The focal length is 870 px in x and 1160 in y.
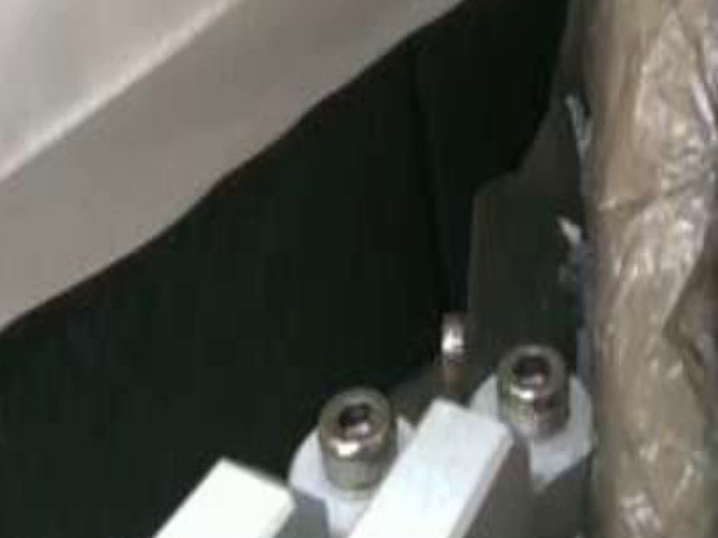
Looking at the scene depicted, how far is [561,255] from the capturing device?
0.357 feet

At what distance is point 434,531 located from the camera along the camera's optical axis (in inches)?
2.89

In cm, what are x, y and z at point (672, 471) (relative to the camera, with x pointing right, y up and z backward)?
(3.0, -1.4, -7.9)

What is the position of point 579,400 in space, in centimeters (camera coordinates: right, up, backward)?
(2.4, -1.1, -9.1)

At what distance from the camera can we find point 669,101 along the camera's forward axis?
8.0cm

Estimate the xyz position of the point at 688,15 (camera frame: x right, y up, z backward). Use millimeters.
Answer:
(33, 19, -80)

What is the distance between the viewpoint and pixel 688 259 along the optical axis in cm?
8.0

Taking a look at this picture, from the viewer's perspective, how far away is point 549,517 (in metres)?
0.087

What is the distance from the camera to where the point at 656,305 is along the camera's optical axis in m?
0.080

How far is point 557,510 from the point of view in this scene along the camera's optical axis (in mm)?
87

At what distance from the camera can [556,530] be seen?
88 millimetres

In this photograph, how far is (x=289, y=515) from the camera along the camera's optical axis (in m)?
0.080
